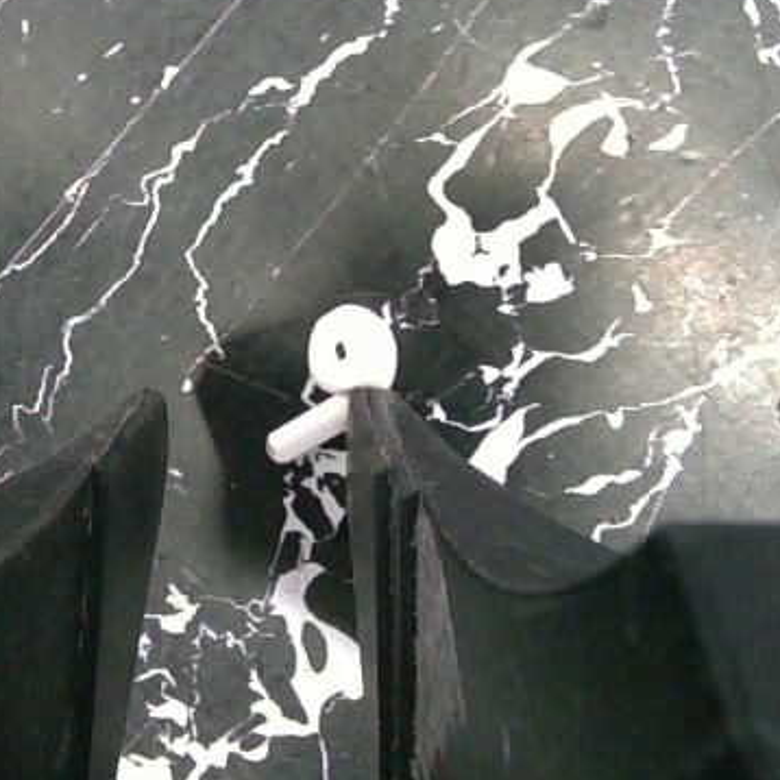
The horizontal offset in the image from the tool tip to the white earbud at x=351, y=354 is 1.7cm right.
